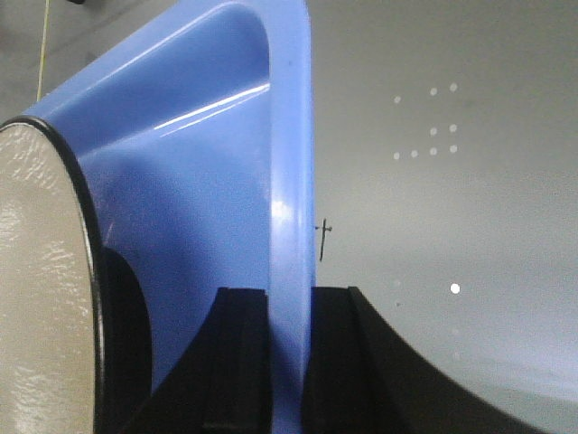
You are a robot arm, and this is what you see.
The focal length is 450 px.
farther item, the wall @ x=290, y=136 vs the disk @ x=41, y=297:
The disk
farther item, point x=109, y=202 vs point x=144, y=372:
Point x=109, y=202
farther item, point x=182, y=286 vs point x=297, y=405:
Point x=182, y=286
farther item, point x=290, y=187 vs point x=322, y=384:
Point x=290, y=187
